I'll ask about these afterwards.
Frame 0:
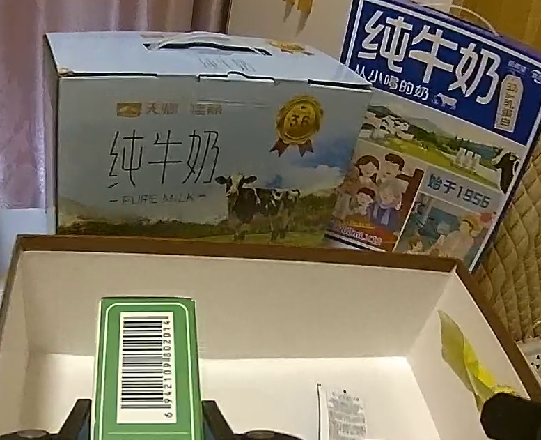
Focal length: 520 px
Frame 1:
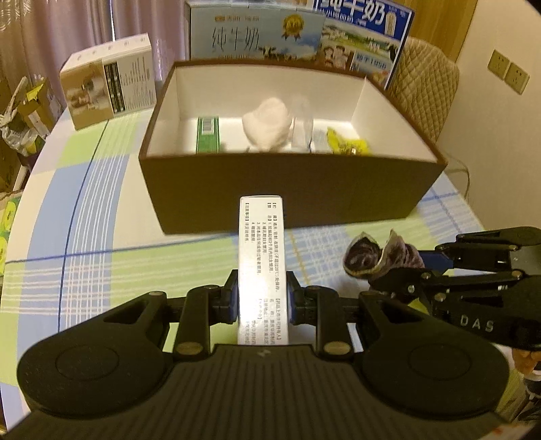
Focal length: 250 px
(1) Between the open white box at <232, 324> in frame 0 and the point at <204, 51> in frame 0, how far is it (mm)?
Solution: ~227 mm
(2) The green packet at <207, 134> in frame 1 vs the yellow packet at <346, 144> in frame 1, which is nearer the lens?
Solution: The green packet
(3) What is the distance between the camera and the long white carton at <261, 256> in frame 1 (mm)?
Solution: ~138 mm
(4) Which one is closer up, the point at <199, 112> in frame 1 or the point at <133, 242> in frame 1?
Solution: The point at <133, 242> in frame 1
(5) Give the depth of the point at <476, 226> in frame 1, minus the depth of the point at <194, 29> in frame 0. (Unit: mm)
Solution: -932 mm
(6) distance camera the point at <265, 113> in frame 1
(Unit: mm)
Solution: ~374 mm
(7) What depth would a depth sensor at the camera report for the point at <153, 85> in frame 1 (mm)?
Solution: ~400 mm
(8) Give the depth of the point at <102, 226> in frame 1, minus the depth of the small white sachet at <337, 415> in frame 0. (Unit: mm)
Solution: -110 mm
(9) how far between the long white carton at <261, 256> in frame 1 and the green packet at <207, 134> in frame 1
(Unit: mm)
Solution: ~227 mm
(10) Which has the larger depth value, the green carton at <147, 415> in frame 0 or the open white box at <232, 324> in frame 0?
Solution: The open white box
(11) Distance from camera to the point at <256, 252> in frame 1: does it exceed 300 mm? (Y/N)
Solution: N
